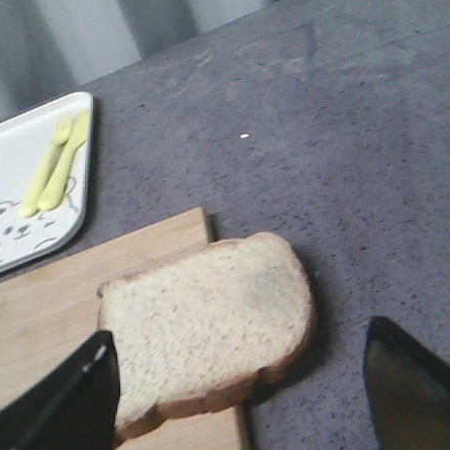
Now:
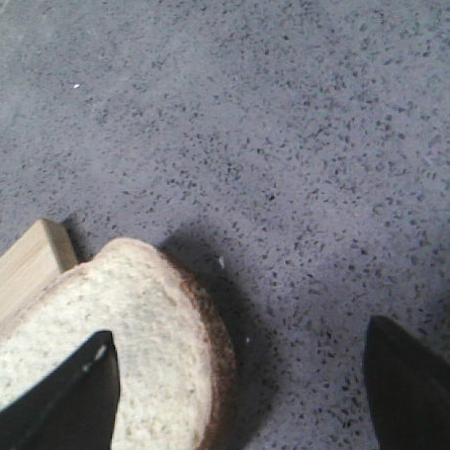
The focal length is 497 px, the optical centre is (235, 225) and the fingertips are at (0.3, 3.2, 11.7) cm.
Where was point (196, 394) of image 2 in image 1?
[295, 328]
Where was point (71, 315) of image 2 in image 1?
[220, 264]
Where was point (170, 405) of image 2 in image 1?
[276, 329]
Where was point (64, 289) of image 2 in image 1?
[219, 249]
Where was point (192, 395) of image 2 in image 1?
[292, 328]
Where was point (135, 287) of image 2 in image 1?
[268, 262]
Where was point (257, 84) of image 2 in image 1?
[375, 180]
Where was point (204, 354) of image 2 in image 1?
[306, 309]
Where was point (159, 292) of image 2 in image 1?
[284, 270]
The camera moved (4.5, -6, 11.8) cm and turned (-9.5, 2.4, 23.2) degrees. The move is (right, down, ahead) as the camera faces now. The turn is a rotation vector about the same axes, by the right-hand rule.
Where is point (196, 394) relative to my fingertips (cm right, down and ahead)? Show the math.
Match in image 1: (295, 328)
Lens distortion: small
With the camera's turn undone = (295, 328) rotated by (9.5, -2.4, -23.2) degrees = (292, 219)
Disparity in y = 219 - 394 = -175 px
Pixels from centre = 219 - 225 = -6 px
Depth = (focal length * move down - pixels from centre * move ahead) / disparity = (497 * (-6) - (-6) * 11.8) / (-175) = (-2982 - (-70.8)) / (-175) = -2911.2 / (-175) = 16.6 cm
Right of the camera = (x - centre x) * depth / focal length = (196 - 235) * 16.6 / 497 = -1.3 cm
Down from the camera = (y - centre y) * depth / focal length = (394 - 225) * 16.6 / 497 = 5.6 cm
From the fingertips = (right, down, depth) - fingertips = (-1.3, 5.6, 16.6) - (0.3, 3.2, 11.7) = (-1.6, 2.4, 4.9) cm
If I closed now, would that point be between the fingertips? no
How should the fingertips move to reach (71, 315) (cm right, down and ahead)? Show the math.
Match in image 1: (220, 264)
Lens distortion: small
With the camera's turn undone = (220, 264) rotated by (9.5, -2.4, -23.2) degrees = (200, 191)
Disparity in x = 200 - 71 = 129 px
Pixels from centre = 200 - 235 = -35 px
Depth = (focal length * move right - pixels from centre * move ahead) / disparity = (497 * 4.5 - (-35) * 11.8) / 129 = (2236.5 - (-413)) / 129 = 2649.5 / 129 = 20.5 cm
Right of the camera = (x - centre x) * depth / focal length = (71 - 235) * 20.5 / 497 = -6.8 cm
Down from the camera = (y - centre y) * depth / focal length = (315 - 225) * 20.5 / 497 = 3.7 cm
From the fingertips = (right, down, depth) - fingertips = (-6.8, 3.7, 20.5) - (0.3, 3.2, 11.7) = (-7.1, 0.5, 8.8) cm
If I closed now, would that point be between the fingertips? no
